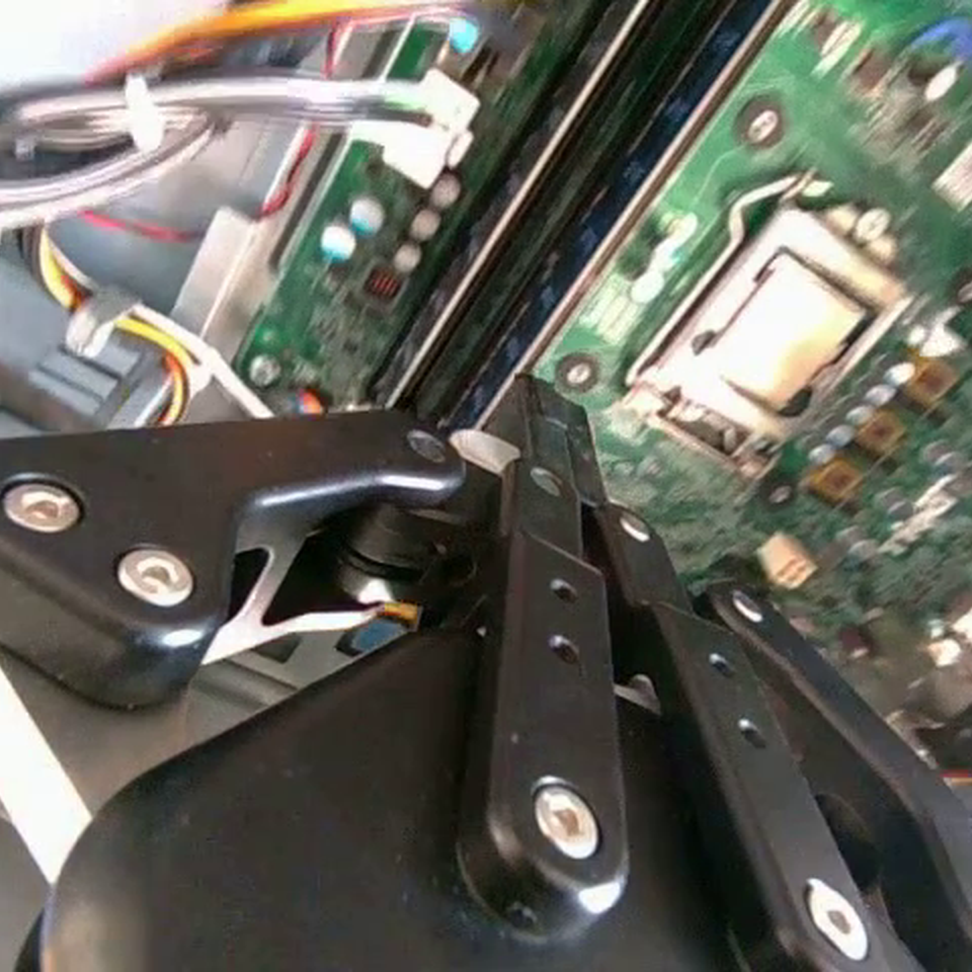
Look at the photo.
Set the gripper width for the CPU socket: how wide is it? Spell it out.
Seven centimetres
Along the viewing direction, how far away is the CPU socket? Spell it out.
Twenty-one centimetres
